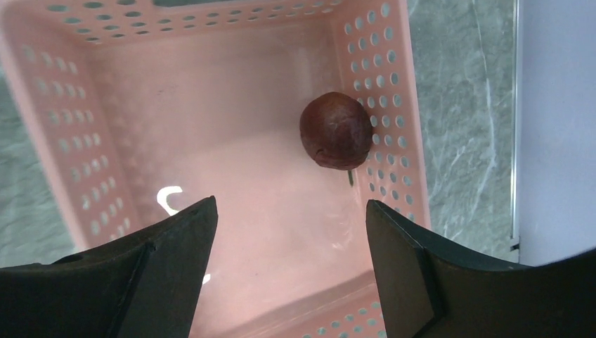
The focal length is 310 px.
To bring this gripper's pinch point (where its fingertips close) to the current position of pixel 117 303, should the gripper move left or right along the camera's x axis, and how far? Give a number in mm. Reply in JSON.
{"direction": "left", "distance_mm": 37}

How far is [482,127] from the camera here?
1.117ft

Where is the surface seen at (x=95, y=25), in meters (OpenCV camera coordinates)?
(-0.116, -0.079, 0.169)

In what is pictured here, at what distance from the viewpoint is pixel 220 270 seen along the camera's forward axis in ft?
0.84

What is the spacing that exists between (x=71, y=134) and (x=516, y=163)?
1.446 ft

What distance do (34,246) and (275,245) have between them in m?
0.17

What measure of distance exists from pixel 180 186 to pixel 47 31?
123mm

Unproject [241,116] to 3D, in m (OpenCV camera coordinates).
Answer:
(-0.049, -0.041, 0.243)

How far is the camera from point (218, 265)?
256mm

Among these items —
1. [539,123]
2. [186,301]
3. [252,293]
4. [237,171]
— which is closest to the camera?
[186,301]

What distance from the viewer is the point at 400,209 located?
243 millimetres

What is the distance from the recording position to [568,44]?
0.33 m

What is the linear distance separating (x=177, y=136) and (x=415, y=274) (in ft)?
0.66

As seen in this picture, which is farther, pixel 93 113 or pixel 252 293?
pixel 252 293

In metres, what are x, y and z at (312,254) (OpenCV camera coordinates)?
(0.008, 0.081, 0.285)

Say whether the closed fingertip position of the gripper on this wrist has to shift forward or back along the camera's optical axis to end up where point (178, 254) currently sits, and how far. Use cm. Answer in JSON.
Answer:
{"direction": "back", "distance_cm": 4.6}

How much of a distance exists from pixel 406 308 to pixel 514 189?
369 millimetres

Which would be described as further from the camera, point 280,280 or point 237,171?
point 280,280

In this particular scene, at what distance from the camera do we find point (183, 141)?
0.23m

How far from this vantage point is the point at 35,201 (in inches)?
8.17

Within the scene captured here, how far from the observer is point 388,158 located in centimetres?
24.0

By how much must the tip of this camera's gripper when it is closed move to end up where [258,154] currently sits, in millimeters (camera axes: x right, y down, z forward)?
(-32, -29, 103)

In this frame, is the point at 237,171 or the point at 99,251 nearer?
the point at 99,251

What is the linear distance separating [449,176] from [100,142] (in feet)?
1.07

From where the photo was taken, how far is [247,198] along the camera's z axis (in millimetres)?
255

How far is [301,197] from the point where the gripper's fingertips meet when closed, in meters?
0.12

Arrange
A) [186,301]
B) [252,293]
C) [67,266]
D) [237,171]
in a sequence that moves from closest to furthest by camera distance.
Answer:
[67,266] < [186,301] < [237,171] < [252,293]
